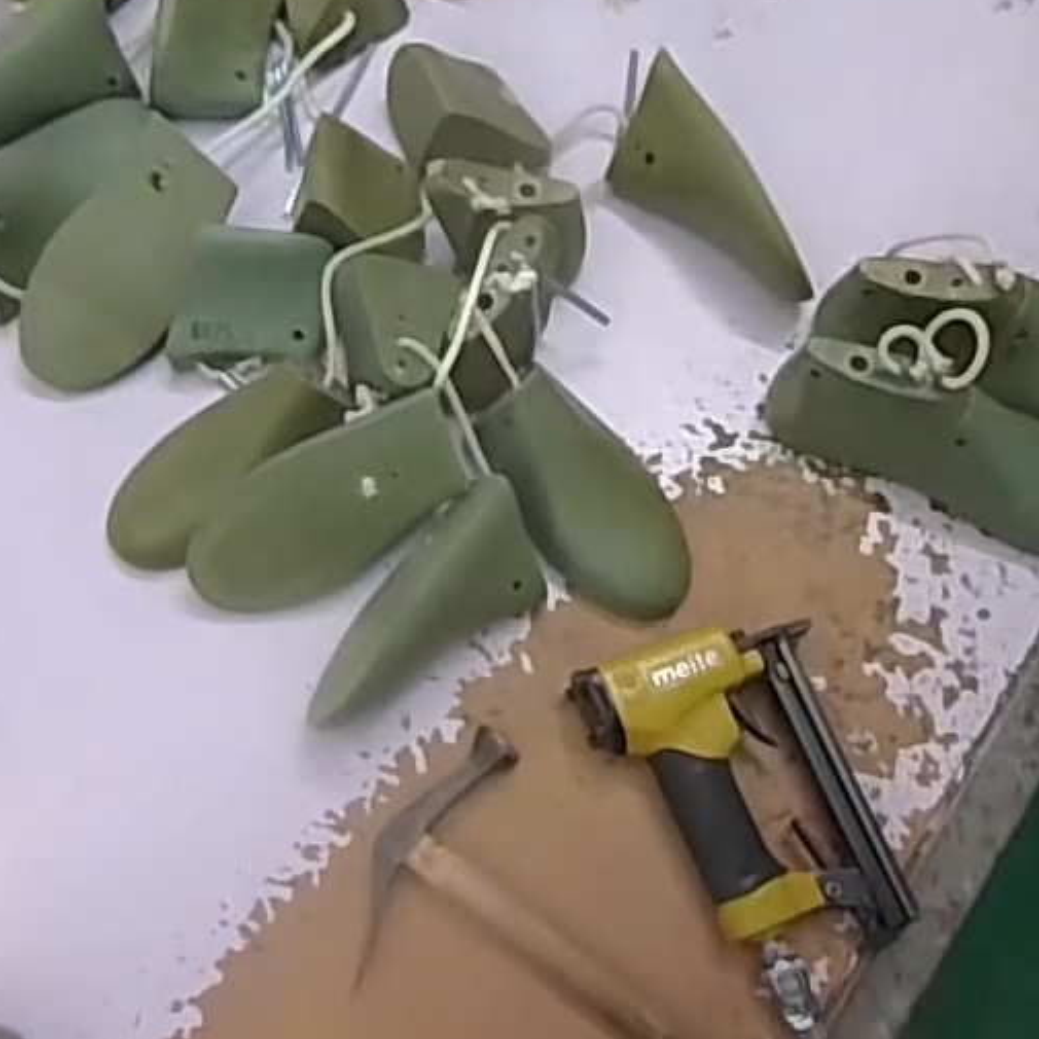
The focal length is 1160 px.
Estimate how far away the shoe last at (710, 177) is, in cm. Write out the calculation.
Opposite edges: (641, 85), (810, 300)
Real span: about 17.6 cm
Span in pixels = sqrt((810 - 641)^2 + (300 - 85)^2) = 273 px
Depth = focal length * real span / span in pixels = 1160 * 17.6 / 273 = 74.8 cm
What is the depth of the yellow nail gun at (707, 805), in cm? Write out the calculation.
Opposite edges: (678, 636), (790, 926)
Real span: about 17.6 cm
Span in pixels = sqrt((790 - 678)^2 + (926 - 636)^2) = 311 px
Depth = focal length * real span / span in pixels = 1160 * 17.6 / 311 = 65.6 cm
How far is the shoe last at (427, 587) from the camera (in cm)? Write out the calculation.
Opposite edges: (310, 725), (521, 514)
Real span: about 17.1 cm
Span in pixels = sqrt((521 - 310)^2 + (725 - 514)^2) = 298 px
Depth = focal length * real span / span in pixels = 1160 * 17.1 / 298 = 66.6 cm
